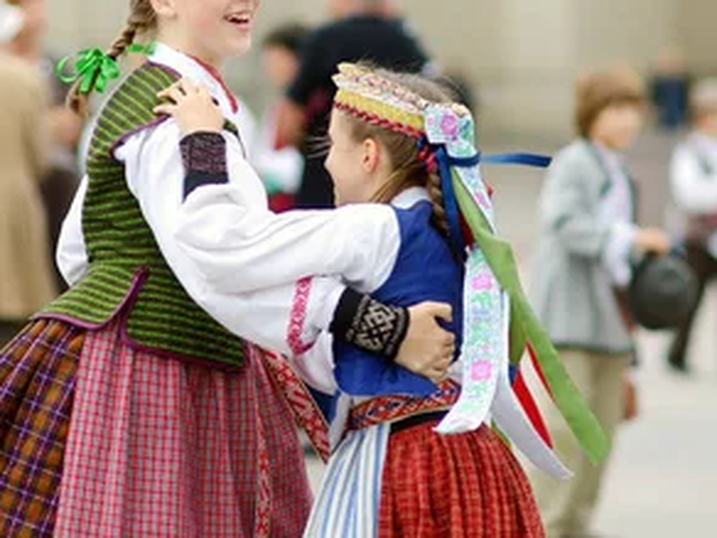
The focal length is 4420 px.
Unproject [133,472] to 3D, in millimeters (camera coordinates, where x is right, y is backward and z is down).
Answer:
(-387, -7609, 351)

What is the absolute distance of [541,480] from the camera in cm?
1379

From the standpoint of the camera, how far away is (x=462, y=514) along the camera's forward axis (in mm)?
7398

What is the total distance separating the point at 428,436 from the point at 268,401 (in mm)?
617

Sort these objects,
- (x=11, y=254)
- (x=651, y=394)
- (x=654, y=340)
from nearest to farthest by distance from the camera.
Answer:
(x=11, y=254), (x=651, y=394), (x=654, y=340)

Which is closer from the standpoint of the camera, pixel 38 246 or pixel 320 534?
pixel 320 534

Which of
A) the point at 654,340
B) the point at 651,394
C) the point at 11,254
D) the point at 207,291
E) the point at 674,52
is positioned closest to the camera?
the point at 207,291

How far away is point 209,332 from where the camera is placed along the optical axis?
7836 mm

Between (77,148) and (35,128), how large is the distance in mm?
1645

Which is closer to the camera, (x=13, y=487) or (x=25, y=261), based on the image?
(x=13, y=487)

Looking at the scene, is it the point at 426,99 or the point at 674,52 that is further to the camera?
the point at 674,52

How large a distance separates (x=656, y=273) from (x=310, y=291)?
228 inches

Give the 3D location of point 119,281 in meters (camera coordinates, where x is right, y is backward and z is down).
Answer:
(-0.42, -7.81, 0.02)

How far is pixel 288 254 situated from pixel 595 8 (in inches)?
1642

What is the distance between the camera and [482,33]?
4913cm

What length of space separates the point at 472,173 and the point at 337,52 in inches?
312

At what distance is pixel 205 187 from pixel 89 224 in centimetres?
62

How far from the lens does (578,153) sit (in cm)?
1336

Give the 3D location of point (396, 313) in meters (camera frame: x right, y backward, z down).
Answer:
(0.06, -7.41, 0.07)

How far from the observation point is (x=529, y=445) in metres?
8.01

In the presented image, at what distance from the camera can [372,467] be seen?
7544 mm

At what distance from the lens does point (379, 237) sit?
24.4ft

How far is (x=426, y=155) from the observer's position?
24.9 feet
